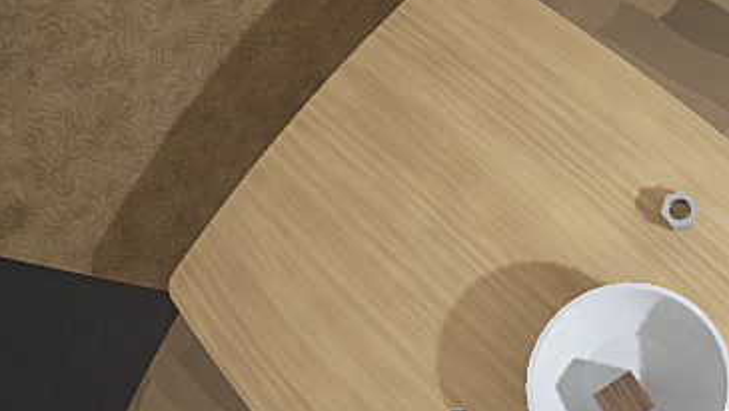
(1) How far away does the block located at x=624, y=402 sit from the point where this was shot, in centimetres? Reply in plain English.
Solution: It's about 26.5 centimeters away.
(2) Not the pixel distance, the real one: how far is the block located at x=624, y=402 from pixel x=546, y=48, in centimetres? Reply in plain English.
Solution: Just about 22.3 centimeters.
(3) How far is the nut located at x=680, y=200 to the bowl located at x=660, y=362, in centimetres? Reply in plain English.
Solution: Best guess: 9.2 centimeters.
(4) 13 centimeters: is the bowl located at x=660, y=362 farther than that from the camera? True or false?
Solution: true
(5) Quick one: depth of the nut located at x=680, y=200, in centimetres? Reply in plain English.
Solution: 29.7 centimeters, roughly.
(6) What's the depth to pixel x=546, y=48, in centimetres? Reply in plain English.
Solution: Approximately 36.3 centimeters.
(7) Which is farther out, pixel x=524, y=146 or pixel x=120, y=234? Reply in plain English.
Solution: I'd go with pixel x=120, y=234.
(8) Of the two, pixel x=510, y=400 and pixel x=394, y=46, which one is farther back? Reply in plain English.
Solution: Pixel x=394, y=46.
